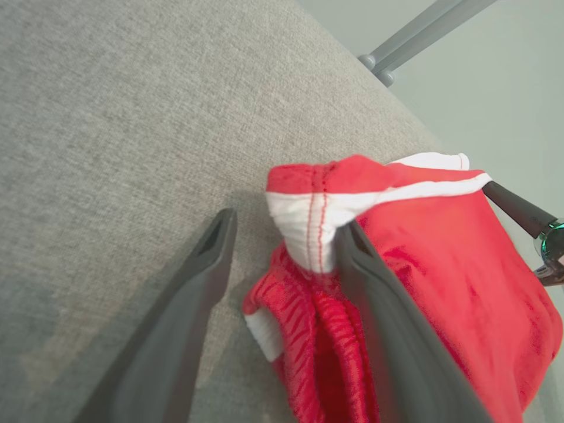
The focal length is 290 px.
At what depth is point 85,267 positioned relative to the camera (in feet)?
0.25

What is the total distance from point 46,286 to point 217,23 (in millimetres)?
129

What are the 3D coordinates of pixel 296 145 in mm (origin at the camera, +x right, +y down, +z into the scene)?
(7, -32, 141)

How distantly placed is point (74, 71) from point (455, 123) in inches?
30.23

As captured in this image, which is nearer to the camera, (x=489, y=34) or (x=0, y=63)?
(x=0, y=63)

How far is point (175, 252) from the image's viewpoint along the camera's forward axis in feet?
0.30

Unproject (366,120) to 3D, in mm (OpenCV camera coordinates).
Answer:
(57, -62, 193)

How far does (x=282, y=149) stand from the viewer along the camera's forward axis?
134mm

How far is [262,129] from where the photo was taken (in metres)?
0.13

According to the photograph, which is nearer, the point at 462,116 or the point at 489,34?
the point at 489,34

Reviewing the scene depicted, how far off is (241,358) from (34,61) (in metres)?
0.11

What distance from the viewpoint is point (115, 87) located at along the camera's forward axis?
9.3cm

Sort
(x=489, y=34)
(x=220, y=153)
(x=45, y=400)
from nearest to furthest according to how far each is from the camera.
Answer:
(x=45, y=400) < (x=220, y=153) < (x=489, y=34)

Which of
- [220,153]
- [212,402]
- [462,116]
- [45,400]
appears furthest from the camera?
[462,116]

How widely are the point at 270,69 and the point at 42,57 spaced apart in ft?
0.32

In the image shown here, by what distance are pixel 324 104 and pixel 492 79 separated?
60.6cm

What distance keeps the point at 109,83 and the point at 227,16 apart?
0.254ft

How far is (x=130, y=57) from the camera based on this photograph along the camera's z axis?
3.92 inches

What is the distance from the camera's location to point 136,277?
83 millimetres

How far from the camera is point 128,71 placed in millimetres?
98

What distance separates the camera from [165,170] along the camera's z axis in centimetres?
9.7

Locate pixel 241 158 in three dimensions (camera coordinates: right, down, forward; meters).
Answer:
(-0.017, -0.022, 0.117)
